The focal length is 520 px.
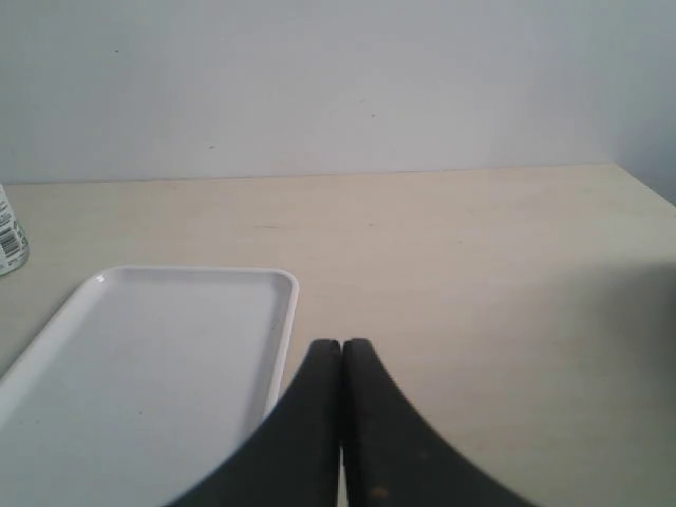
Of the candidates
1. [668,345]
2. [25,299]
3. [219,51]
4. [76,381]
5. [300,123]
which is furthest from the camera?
[300,123]

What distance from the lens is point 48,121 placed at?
2.090ft

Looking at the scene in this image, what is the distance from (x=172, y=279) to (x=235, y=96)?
25.6cm

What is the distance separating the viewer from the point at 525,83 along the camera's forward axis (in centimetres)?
63.5

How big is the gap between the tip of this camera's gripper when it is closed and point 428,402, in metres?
0.257

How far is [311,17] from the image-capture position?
0.582 m

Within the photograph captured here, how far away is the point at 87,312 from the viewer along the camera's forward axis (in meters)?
0.444

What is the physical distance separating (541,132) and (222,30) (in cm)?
41.2

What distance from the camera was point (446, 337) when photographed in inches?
16.25

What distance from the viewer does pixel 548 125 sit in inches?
26.27

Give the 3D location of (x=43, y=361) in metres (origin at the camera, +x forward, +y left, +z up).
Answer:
(0.392, 0.218, -0.095)

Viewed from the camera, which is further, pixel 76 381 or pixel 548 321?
pixel 548 321

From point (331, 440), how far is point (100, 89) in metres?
0.638

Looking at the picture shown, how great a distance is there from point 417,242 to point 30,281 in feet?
1.226

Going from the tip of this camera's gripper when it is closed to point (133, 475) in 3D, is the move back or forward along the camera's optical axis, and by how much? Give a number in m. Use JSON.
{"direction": "forward", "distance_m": 0.190}

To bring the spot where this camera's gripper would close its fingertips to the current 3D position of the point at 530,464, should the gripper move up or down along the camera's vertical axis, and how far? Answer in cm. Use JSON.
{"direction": "down", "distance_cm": 10.4}

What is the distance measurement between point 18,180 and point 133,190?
0.157 metres

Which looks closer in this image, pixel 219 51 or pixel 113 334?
pixel 113 334

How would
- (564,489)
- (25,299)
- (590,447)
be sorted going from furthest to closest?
(25,299), (590,447), (564,489)

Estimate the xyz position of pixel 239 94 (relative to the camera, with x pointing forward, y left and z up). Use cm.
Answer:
(62.8, 11.7, 16.7)

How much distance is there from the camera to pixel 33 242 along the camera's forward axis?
54.9 cm

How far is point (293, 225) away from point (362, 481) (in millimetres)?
510

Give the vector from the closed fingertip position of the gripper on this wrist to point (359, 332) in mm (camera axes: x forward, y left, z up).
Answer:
(299, -17, -46)

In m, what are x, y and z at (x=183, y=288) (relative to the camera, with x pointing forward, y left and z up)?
(0.471, 0.138, -0.050)

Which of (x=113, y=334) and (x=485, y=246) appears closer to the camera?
(x=113, y=334)

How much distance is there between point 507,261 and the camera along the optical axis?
508 millimetres

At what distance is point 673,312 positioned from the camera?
0.439 metres
